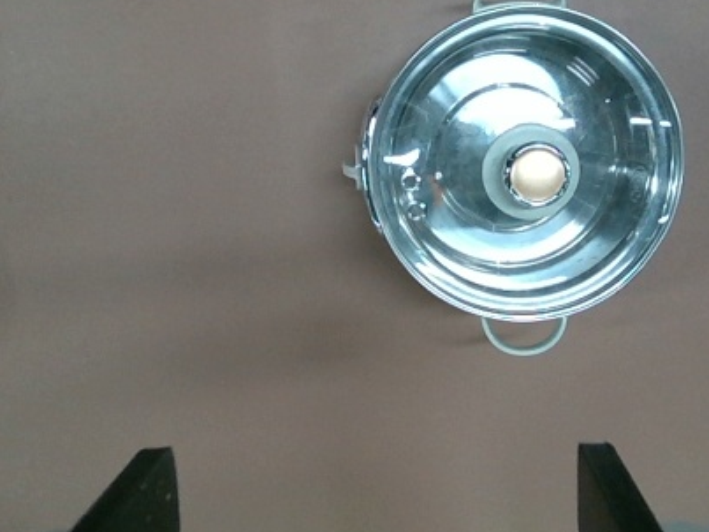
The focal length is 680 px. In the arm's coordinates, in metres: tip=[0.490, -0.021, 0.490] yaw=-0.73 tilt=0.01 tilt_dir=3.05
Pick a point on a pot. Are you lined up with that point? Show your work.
Pot: at (518, 166)
Going straight down, the gripper lands at: (409, 227)
Error right in the picture ≈ 0.077 m
Error up in the picture ≈ 0.049 m
Picture right, in the arm's axes = (cos(yaw), sin(yaw)) = (cos(-0.73), sin(-0.73)) = (0.745, -0.667)
Picture up, in the arm's axes = (-sin(yaw), cos(yaw)) = (0.667, 0.745)
Move = error right × picture right + error up × picture up = 0.077 × (0.745, -0.667) + 0.049 × (0.667, 0.745) = (0.090, -0.015) m
Target = tip + move = (0.490, -0.021) + (0.090, -0.015) = (0.580, -0.036) m
Length of the move = √(0.090² + (-0.015)²) = 0.091 m
Lined up (within 0.02 m)? 0.091 ≥ 0.02, so no
